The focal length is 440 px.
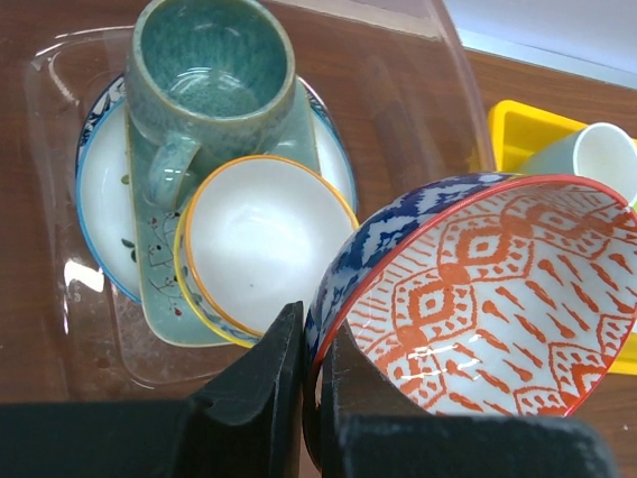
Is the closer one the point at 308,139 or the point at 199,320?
the point at 199,320

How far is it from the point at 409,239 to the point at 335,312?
0.024 metres

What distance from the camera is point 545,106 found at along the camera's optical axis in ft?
1.638

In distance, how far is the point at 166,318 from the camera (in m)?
0.294

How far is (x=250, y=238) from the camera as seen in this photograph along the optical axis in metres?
0.258

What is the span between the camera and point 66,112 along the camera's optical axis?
364mm

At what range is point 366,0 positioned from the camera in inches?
17.51

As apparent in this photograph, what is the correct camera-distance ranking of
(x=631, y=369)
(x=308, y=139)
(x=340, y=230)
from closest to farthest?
1. (x=340, y=230)
2. (x=308, y=139)
3. (x=631, y=369)

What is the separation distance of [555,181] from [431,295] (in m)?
0.067

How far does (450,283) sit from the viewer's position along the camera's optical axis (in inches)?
6.52

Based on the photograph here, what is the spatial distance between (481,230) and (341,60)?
0.334 m

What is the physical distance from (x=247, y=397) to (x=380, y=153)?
382 mm

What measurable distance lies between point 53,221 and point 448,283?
0.320 metres

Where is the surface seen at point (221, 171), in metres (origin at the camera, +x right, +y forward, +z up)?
(-0.055, 0.254, 0.039)

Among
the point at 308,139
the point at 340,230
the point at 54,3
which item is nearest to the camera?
the point at 340,230

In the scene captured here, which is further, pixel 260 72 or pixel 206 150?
pixel 260 72

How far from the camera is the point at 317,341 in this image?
0.106 m

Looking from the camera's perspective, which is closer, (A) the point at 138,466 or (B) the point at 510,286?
(A) the point at 138,466

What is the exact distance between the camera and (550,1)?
0.445m

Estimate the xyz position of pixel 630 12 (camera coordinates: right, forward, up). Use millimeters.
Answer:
(339, 456, 245)

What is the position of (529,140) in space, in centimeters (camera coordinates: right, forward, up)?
(22.4, 45.2, 10.4)

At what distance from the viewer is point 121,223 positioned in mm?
320

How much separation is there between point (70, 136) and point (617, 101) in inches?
24.05
